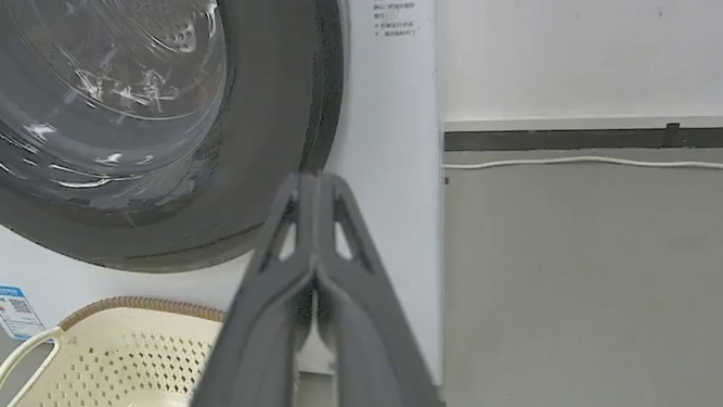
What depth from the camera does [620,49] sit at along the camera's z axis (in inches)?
35.87

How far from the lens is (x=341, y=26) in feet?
1.109

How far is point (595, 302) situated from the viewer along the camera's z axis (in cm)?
76.1

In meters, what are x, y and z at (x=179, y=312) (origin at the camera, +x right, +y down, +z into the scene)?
(-0.210, 0.125, 0.603)

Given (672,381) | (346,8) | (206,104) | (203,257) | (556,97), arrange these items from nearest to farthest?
(346,8), (206,104), (203,257), (672,381), (556,97)

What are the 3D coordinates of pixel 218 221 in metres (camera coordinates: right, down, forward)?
(-0.130, 0.017, 0.472)

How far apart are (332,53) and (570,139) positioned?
781 millimetres

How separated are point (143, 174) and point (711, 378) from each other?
67.0 cm

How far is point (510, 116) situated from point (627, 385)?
51.3 cm

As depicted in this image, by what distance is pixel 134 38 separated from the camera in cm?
45.7

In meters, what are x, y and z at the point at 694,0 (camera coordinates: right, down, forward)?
(0.516, -0.316, 0.851)

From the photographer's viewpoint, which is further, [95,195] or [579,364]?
[579,364]

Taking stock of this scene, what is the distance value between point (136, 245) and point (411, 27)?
337 mm

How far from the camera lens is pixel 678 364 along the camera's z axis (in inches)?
26.67

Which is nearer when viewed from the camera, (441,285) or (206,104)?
(206,104)

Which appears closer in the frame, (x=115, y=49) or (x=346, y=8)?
(x=346, y=8)

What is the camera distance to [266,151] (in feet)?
1.373

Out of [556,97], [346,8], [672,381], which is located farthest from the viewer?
[556,97]

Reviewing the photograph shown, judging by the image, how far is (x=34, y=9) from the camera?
0.455 meters

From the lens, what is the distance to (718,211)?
0.872 m

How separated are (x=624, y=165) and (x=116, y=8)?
879 millimetres

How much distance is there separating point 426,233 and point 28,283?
515 mm

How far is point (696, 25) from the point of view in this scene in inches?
34.37
